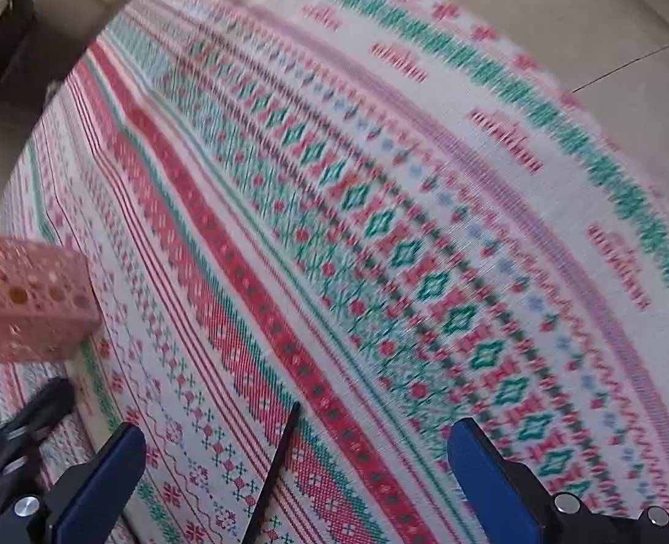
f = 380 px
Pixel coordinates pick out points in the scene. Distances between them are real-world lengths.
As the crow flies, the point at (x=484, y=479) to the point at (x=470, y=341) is 6.4 cm.
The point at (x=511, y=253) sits 14.0 cm from the camera.
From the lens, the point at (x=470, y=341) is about 14.2 cm away.
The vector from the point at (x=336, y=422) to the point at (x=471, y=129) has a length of 14.4 cm.
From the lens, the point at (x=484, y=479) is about 8.5 cm away.
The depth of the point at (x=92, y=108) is 28.4 cm.
